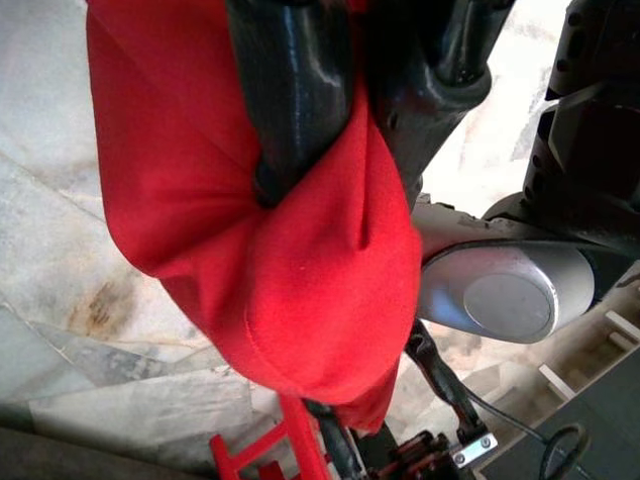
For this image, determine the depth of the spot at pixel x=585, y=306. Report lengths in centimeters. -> 26.5 cm
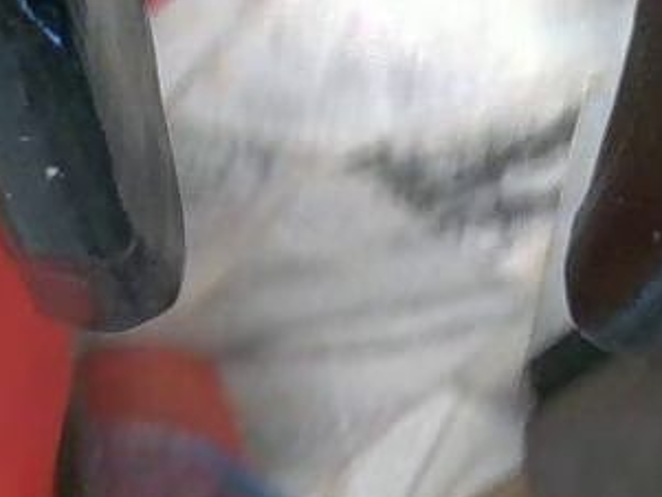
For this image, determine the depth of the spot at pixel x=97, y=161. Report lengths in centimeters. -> 6.3 cm
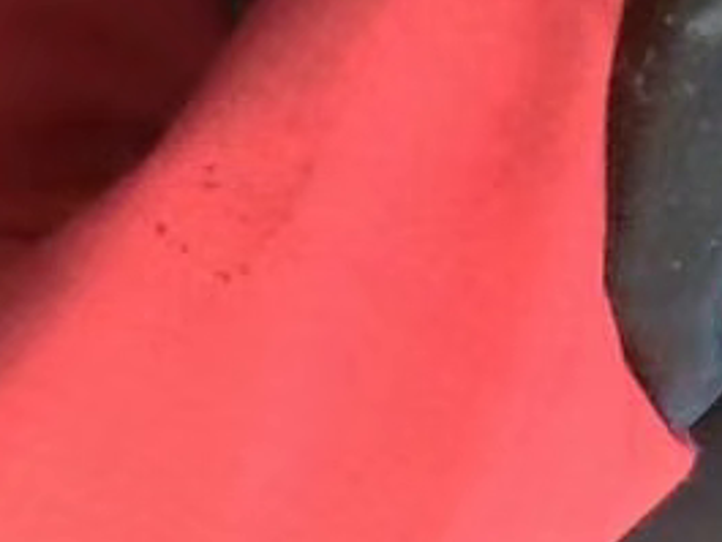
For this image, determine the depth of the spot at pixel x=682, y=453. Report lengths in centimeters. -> 8.4 cm
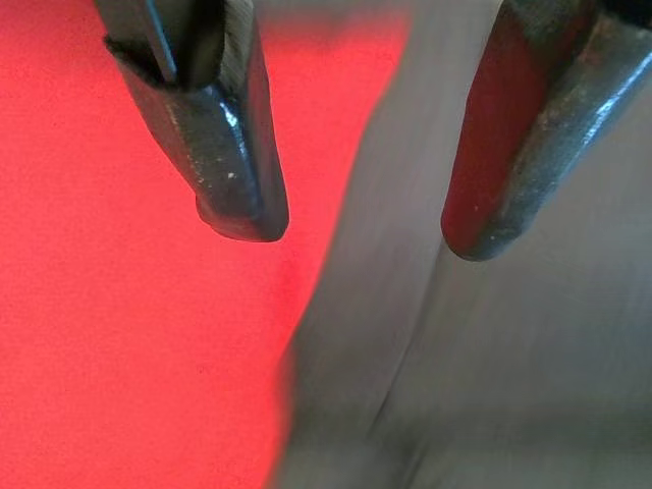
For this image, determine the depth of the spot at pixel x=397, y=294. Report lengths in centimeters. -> 42.8 cm
